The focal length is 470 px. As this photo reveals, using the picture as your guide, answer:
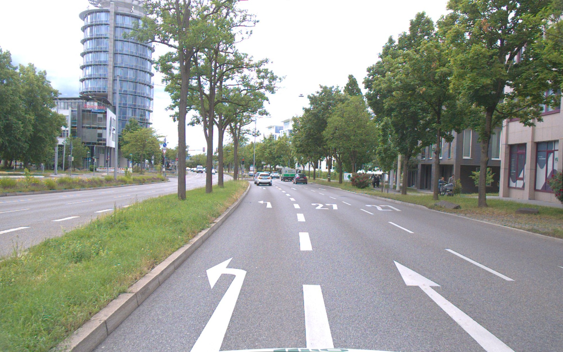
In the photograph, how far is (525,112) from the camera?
23.7 meters

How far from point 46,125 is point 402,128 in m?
52.1

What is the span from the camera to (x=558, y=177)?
62.5 feet

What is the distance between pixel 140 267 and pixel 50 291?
5.93ft

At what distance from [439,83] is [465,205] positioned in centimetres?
713

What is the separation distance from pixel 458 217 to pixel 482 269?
422 inches

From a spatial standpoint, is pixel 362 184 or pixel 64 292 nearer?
pixel 64 292

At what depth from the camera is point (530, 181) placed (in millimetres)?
30720

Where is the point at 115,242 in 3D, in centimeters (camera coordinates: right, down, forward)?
(-291, 113, 810)

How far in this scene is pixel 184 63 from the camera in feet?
61.6

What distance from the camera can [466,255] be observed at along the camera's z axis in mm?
9053

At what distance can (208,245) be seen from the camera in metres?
9.70

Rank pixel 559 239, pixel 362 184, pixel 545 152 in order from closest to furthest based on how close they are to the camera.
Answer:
pixel 559 239 < pixel 545 152 < pixel 362 184

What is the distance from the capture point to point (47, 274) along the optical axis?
5.59 meters

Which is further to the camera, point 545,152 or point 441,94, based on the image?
point 545,152

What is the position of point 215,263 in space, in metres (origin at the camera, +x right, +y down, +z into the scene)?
(-1.16, 1.42, 7.80)

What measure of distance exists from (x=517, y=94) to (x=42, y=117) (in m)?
61.4

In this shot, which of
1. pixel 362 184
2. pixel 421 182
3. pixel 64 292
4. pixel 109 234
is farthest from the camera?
pixel 421 182

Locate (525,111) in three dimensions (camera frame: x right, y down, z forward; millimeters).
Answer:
(11963, -2956, 23673)

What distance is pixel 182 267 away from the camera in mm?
7500

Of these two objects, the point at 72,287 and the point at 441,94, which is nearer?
the point at 72,287

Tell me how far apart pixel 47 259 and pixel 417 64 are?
21.1 meters

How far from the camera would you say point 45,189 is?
3171 centimetres
